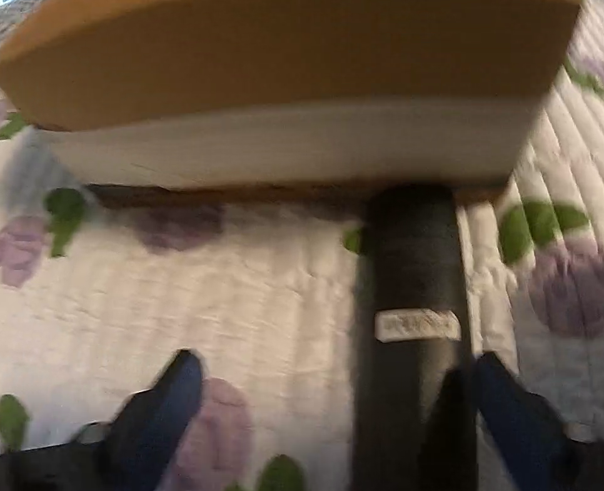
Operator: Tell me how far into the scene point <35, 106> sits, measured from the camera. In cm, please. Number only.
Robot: 11.2
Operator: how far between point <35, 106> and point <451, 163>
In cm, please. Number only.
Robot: 15.8
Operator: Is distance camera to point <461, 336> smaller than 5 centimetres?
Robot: no
